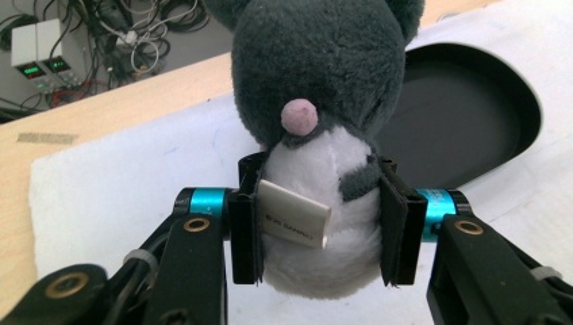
What is the distance between the camera and the grey-and-white plush toy located at (x=318, y=134)?
8.3 centimetres
Where along the depth axis is the empty black oval tray, counting from the camera?
31.0 centimetres
